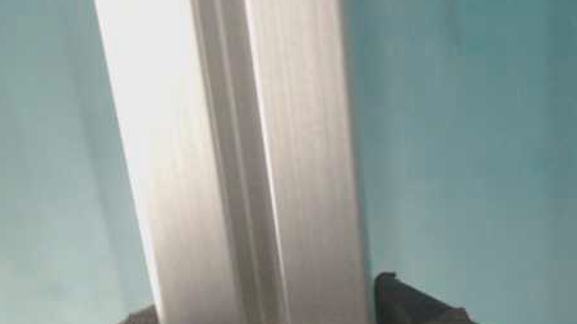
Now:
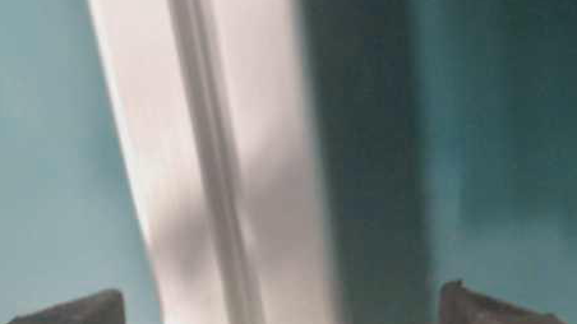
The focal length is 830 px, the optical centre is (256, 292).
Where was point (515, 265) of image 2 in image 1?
[479, 28]
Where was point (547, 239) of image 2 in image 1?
[495, 14]
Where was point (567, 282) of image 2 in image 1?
[504, 37]
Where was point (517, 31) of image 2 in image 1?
out of view
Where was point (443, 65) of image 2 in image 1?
out of view
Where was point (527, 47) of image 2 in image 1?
out of view
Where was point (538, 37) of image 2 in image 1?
out of view
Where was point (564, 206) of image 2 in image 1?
out of view
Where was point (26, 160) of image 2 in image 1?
out of view
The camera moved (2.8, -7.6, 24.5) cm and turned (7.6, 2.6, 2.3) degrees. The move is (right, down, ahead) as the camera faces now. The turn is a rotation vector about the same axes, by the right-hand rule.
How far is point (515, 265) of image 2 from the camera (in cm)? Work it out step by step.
In image 1: (479, 28)
Lens distortion: small
Without the rotation = (479, 28) rotated by (-7.6, -2.6, -2.3) degrees = (424, 140)
Disparity in y = 140 - 265 = -125 px
Pixels from centre = 140 - 292 = -152 px
Depth = (focal length · move down - pixels from centre · move ahead) / disparity = (830 · (-7.6) - (-152) · 24.5) / (-125) = (-6308 - (-3724)) / (-125) = -2584 / (-125) = 20.7 cm
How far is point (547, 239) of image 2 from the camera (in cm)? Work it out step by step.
In image 1: (495, 14)
Lens distortion: small
Without the rotation = (495, 14) rotated by (-7.6, -2.6, -2.3) degrees = (439, 126)
Disparity in y = 126 - 239 = -113 px
Pixels from centre = 126 - 292 = -166 px
Depth = (focal length · move down - pixels from centre · move ahead) / disparity = (830 · (-7.6) - (-166) · 24.5) / (-113) = (-6308 - (-4067)) / (-113) = -2241 / (-113) = 19.8 cm
